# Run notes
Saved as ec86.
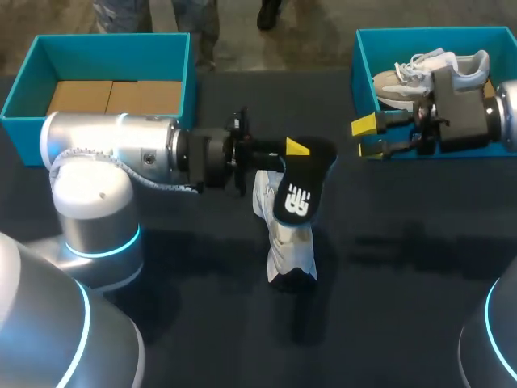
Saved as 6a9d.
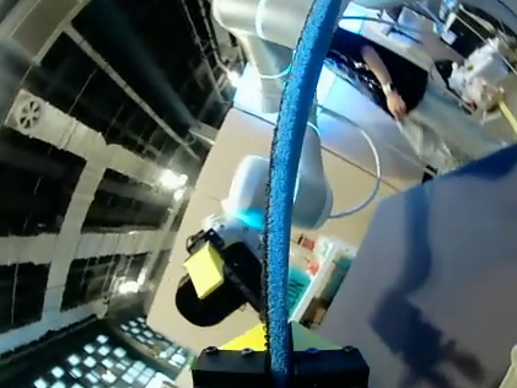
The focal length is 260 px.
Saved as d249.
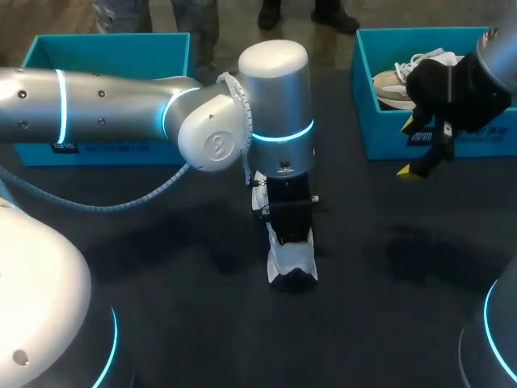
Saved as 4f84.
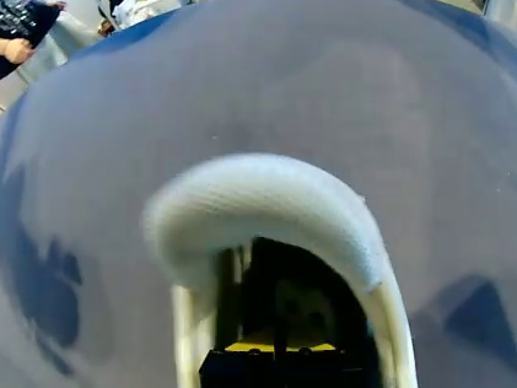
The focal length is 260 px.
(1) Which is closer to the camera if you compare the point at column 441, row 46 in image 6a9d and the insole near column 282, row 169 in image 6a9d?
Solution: the insole near column 282, row 169 in image 6a9d
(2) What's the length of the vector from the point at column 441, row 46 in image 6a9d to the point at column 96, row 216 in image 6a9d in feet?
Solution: approx. 25.3 ft
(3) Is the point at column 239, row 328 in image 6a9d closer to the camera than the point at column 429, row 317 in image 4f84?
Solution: no
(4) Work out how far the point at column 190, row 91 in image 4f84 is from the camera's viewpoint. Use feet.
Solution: approx. 0.7 ft
